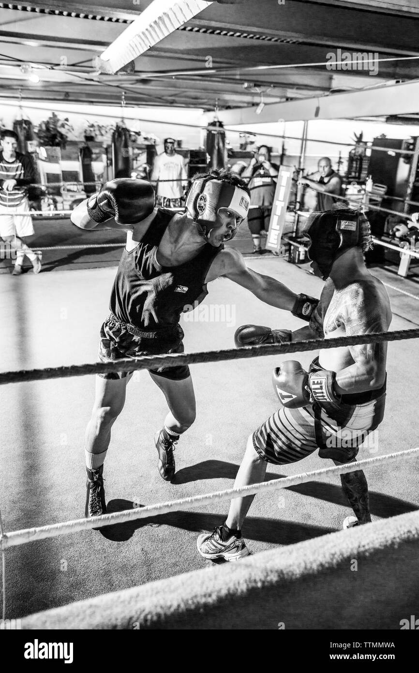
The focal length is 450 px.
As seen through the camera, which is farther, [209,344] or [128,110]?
[128,110]

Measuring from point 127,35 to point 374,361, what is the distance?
9.72 feet

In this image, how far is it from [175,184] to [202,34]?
2.71 meters

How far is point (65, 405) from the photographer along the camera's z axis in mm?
2672

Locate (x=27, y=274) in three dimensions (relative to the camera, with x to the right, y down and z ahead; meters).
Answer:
(-2.06, -0.70, 5.12)

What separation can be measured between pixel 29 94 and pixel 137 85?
3467mm

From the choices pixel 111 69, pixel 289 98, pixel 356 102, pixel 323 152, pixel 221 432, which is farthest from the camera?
pixel 323 152

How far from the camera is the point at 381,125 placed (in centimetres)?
1252

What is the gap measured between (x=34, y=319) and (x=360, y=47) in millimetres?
3651

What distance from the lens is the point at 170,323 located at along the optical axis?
1.83m

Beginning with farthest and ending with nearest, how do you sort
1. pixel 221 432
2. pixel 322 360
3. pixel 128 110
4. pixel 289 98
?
1. pixel 128 110
2. pixel 289 98
3. pixel 221 432
4. pixel 322 360

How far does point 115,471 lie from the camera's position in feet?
7.00

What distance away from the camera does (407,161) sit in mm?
6957

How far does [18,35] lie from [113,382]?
382 centimetres

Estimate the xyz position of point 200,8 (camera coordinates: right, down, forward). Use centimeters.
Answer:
(-5, -158, 217)

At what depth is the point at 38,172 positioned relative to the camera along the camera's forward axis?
356 inches

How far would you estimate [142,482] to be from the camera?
81.4 inches

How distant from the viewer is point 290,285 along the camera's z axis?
5.05 m

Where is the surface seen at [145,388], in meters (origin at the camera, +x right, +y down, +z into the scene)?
(-0.41, 0.34, 2.91)

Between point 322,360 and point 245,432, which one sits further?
point 245,432

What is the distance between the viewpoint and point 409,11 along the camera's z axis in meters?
2.67

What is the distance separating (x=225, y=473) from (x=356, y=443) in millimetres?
746
